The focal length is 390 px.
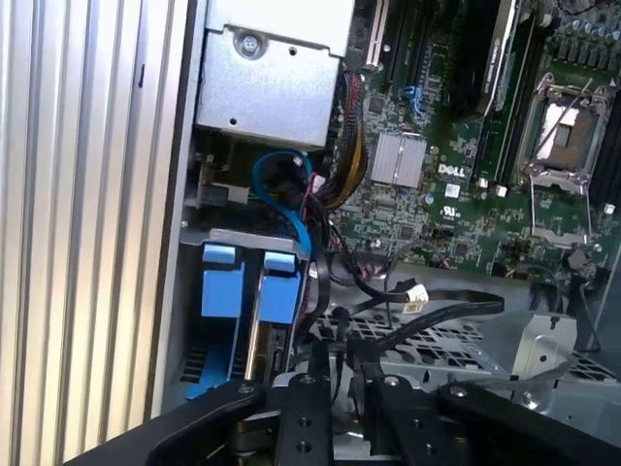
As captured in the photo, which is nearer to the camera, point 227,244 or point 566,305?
point 227,244

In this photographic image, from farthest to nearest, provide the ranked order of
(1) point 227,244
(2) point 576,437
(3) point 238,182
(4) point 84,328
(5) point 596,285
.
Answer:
(5) point 596,285 → (4) point 84,328 → (3) point 238,182 → (1) point 227,244 → (2) point 576,437

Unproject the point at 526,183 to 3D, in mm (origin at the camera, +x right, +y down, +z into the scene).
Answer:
(202, -51, 358)

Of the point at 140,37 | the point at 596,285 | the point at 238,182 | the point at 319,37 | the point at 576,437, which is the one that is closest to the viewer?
the point at 576,437

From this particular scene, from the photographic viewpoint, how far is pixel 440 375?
29.7cm

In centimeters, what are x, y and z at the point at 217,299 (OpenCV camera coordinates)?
(-5.0, 3.4, 20.7)

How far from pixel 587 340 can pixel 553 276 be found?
79 mm

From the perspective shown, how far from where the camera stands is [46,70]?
31.1 centimetres

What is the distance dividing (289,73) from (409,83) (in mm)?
180

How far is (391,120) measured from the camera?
33.2cm

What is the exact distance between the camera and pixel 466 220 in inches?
14.17

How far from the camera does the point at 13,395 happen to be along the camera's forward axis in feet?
1.179

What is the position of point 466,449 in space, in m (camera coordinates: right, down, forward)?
(0.038, 0.052, 0.093)

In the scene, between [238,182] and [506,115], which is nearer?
[238,182]

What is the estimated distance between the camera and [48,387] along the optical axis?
0.363m

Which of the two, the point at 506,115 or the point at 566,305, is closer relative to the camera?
the point at 506,115

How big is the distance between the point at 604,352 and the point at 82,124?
1.750 ft

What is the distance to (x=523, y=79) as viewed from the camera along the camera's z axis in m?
0.331

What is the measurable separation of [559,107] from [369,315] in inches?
10.11

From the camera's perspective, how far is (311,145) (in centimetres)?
18.9

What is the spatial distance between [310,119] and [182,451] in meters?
0.147

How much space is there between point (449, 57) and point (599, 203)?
7.97 inches

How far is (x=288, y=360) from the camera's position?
22.9cm
